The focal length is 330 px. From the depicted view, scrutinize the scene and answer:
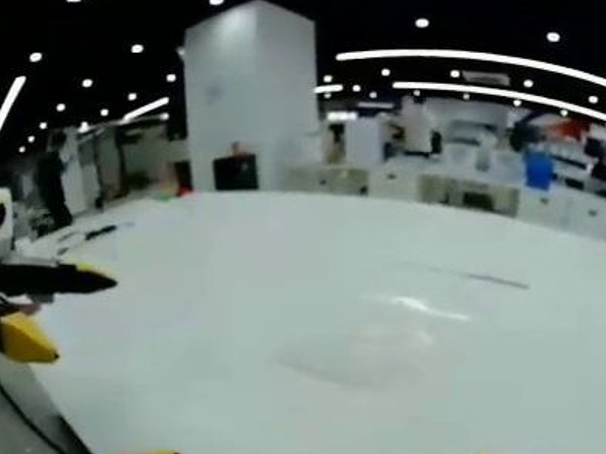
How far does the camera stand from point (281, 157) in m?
2.729

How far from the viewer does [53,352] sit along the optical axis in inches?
5.75

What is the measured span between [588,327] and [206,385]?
559 millimetres

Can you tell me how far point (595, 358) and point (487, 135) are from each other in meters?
5.244

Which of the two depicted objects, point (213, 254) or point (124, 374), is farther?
point (213, 254)

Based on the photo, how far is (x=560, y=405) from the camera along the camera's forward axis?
228 millimetres

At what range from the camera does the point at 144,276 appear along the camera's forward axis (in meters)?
0.612

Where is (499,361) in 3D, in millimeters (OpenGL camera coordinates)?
(234, -149, -313)

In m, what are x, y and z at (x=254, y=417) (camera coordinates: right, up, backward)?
(-0.048, -0.175, -0.266)

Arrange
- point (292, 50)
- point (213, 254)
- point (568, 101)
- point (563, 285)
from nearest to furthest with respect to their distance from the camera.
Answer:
point (563, 285) < point (213, 254) < point (292, 50) < point (568, 101)

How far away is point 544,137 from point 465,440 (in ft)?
18.947

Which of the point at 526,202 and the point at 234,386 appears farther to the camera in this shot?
the point at 526,202

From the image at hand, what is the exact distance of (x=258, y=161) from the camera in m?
2.564

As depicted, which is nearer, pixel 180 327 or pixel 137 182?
pixel 180 327

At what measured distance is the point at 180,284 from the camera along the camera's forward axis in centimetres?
56.3

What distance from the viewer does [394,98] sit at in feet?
15.492

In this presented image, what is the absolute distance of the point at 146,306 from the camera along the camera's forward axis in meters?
0.493

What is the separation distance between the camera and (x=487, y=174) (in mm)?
2270

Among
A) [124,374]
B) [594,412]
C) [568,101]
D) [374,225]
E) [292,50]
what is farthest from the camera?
[568,101]

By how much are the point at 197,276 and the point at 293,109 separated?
2.443m

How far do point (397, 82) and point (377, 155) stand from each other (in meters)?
2.956

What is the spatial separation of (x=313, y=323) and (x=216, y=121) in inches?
96.46

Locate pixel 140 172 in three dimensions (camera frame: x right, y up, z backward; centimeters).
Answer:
(-227.7, 86.3, -421.6)
